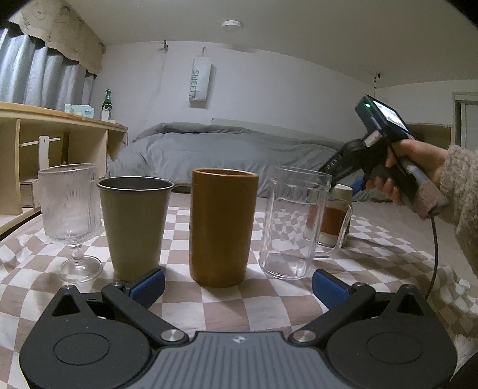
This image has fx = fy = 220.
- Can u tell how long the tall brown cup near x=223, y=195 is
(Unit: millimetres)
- about 136 mm
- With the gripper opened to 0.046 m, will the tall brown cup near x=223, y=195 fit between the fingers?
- nope
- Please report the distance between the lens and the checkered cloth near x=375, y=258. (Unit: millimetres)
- about 330 mm
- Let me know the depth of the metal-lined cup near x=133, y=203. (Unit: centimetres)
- about 18.4 cm
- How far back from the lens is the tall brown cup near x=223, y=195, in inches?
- about 8.1 in
